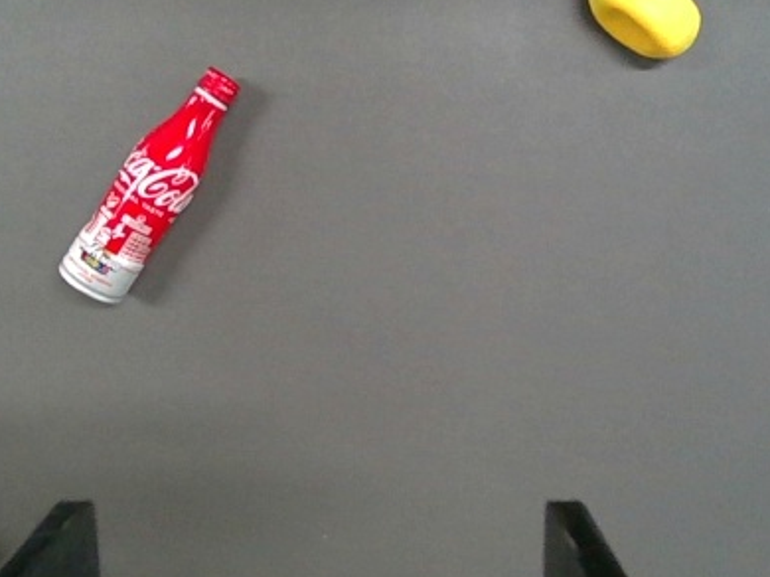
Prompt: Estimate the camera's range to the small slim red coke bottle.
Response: It's about 52.8 cm away.

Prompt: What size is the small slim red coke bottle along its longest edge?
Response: 18.4 cm or so.

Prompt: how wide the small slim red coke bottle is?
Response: It measures about 5.1 cm.

